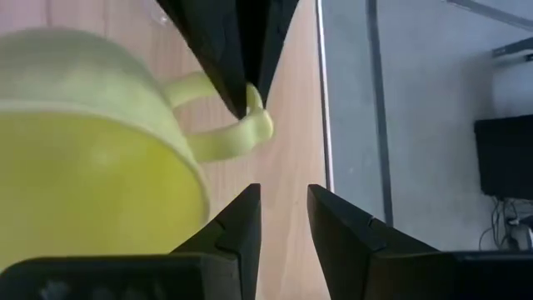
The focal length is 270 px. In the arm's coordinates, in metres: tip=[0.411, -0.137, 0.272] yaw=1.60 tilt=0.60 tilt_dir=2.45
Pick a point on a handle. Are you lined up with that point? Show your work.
Handle: at (221, 144)
Going straight down, the gripper lands at: (212, 181)
Error right in the picture: about -0.029 m (as if seen from straight overhead; perspective puts the point's pixel right of the landing spot)
Error up in the picture: about 0.019 m
Picture right, in the arm's axes = (cos(yaw), sin(yaw)) = (cos(1.60), sin(1.60)) = (-0.029, 1.000)
Picture up, in the arm's axes = (-sin(yaw), cos(yaw)) = (-1.000, -0.029)
Move = error right * picture right + error up * picture up = -0.029 * (-0.029, 1.000) + 0.019 * (-1.000, -0.029) = (-0.018, -0.030) m
New position = tip + move = (0.411, -0.137) + (-0.018, -0.030) = (0.393, -0.167) m
Length of the move = sqrt((-0.018)^2 + (-0.030)^2) = 0.035 m
Lined up (within 0.02 m)? 0.035 >= 0.02, so no
